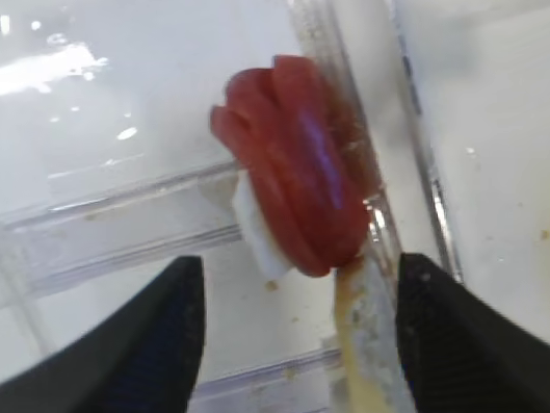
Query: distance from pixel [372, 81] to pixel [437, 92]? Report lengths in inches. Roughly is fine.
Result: 1 in.
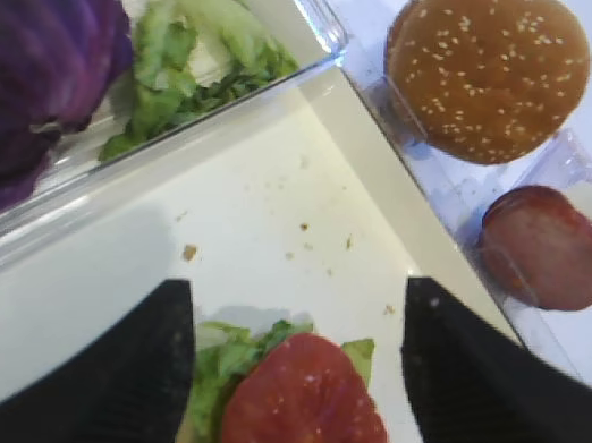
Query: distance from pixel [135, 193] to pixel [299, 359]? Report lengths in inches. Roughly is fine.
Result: 4 in.
